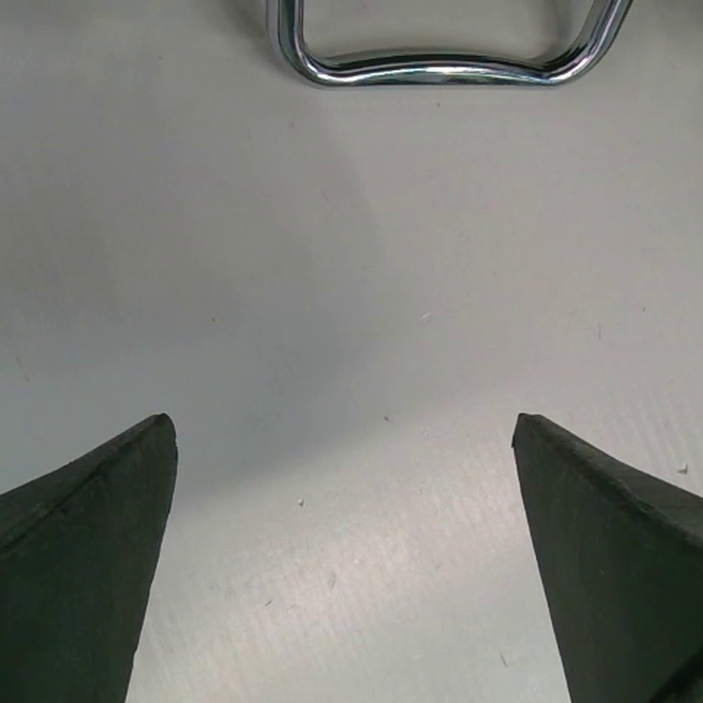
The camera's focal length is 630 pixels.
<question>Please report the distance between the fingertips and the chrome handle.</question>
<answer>11.6 cm.</answer>
